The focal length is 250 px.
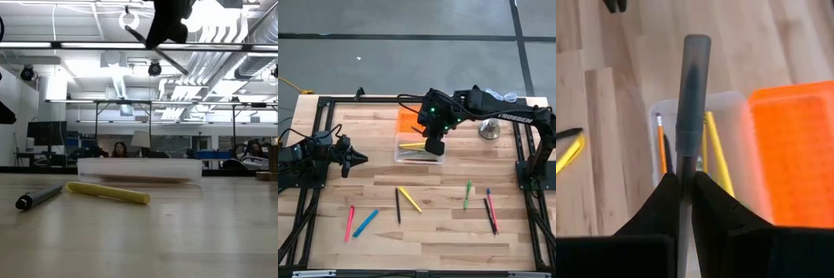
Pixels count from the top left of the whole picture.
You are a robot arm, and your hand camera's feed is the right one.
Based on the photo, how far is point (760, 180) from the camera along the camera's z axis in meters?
0.32

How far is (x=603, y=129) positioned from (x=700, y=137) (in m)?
0.29

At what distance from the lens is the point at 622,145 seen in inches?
13.93

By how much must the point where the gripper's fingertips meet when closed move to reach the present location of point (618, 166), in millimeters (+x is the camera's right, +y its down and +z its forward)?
(-105, 21, 238)

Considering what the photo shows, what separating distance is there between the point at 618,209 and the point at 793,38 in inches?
14.52

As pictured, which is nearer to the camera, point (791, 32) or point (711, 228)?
point (711, 228)

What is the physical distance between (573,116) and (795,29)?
371 millimetres

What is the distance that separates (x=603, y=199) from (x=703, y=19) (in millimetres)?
318

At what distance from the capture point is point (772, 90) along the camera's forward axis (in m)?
0.37

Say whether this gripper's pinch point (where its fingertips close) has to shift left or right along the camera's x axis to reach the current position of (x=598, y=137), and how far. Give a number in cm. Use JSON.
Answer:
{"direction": "left", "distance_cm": 13.6}

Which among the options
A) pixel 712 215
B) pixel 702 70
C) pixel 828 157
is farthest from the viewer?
pixel 828 157

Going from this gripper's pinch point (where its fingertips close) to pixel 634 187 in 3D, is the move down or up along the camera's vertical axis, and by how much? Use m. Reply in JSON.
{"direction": "down", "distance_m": 0.050}

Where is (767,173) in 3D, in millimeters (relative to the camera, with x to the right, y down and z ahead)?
(97, 47, 359)

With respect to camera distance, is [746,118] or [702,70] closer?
[702,70]

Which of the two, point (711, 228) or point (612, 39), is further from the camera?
point (612, 39)

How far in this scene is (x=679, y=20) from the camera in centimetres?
40.4

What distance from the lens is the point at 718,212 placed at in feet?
0.23

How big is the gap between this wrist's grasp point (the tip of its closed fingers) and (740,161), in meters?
0.26

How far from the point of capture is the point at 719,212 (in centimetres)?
6.9

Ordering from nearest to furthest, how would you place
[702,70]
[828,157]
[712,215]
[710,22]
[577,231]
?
[712,215] → [702,70] → [577,231] → [828,157] → [710,22]

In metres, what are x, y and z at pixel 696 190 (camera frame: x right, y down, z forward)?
(0.000, 0.018, 0.087)

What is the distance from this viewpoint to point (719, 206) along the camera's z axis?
0.07 metres

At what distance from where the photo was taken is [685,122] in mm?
95

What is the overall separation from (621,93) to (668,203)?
0.33 meters

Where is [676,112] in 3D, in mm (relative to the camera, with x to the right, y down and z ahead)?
(-28, -38, 359)

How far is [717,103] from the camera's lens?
14.19 inches

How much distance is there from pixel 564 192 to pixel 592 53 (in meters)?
0.22
